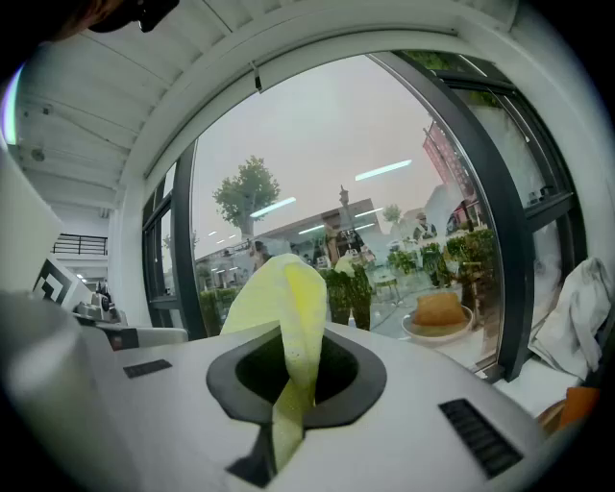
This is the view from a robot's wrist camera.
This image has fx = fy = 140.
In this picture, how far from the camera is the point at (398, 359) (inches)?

Depth: 2.7 in.

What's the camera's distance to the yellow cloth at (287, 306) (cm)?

Its depth is about 8.4 cm.

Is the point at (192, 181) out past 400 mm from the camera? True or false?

true

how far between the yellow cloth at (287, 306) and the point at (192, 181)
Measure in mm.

roughly 1339 mm

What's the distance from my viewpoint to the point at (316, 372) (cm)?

The point at (316, 372) sits about 8.7 cm away.

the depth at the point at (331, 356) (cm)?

8.5 cm from the camera.

